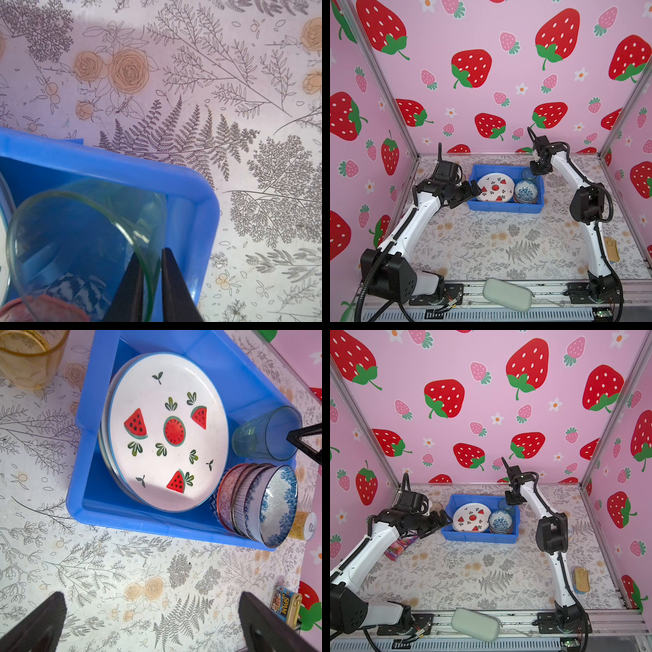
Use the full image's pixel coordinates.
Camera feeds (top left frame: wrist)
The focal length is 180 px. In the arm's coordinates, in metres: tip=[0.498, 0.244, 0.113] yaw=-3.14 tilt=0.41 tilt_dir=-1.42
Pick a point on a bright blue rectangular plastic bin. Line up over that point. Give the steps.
Bright blue rectangular plastic bin: pixel (92, 159)
Going straight down, the gripper lands at: (150, 260)
Offset right in the image: about -0.028 m
Offset up in the image: about 0.050 m
Image right, in the arm's axes = (cos(yaw), sin(yaw)) = (cos(-3.14), sin(-3.14)) = (-1.000, -0.002)
Image up, in the arm's axes = (-sin(yaw), cos(yaw)) = (0.002, -1.000)
Move = offset right * image right + offset up * image up = -0.028 * (-1.000, -0.002) + 0.050 * (0.002, -1.000) = (0.028, -0.050) m
Target = tip + move = (0.498, 0.244) + (0.028, -0.050) = (0.526, 0.194) m
Length of the move = sqrt(0.028^2 + (-0.050)^2) = 0.057 m
Lined up before the move (within 0.02 m)? 0.057 >= 0.02, so no
